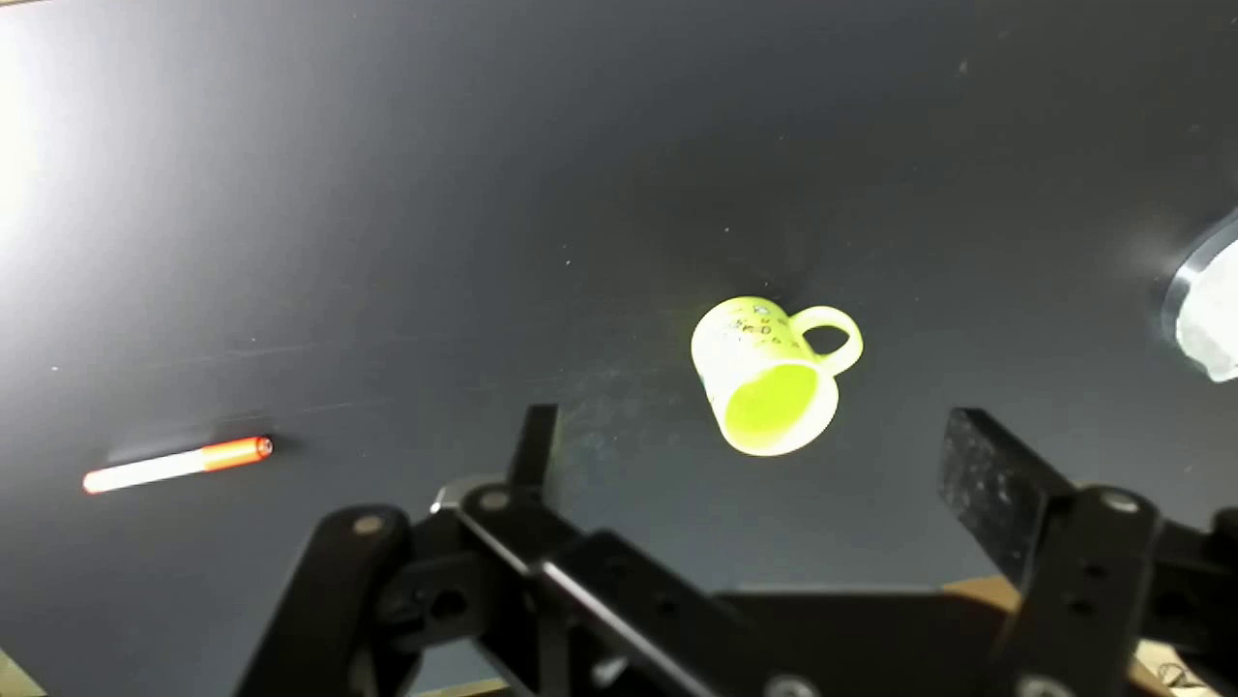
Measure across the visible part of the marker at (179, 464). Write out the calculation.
Real size ~ 14.8 cm
Opposite edges: (82, 484), (274, 445)
Size in pixels = sqrt((274 - 82)**2 + (484 - 445)**2) = 196 px
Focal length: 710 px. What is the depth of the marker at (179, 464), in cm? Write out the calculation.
Depth = focal length * real size / size in pixels = 710 * 14.8 / 196 = 53.6 cm
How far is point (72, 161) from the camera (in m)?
0.440
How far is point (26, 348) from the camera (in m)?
0.499
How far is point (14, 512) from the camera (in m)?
0.573
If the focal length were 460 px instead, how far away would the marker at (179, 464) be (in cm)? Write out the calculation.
Depth = focal length * real size / size in pixels = 460 * 14.8 / 196 = 34.7 cm
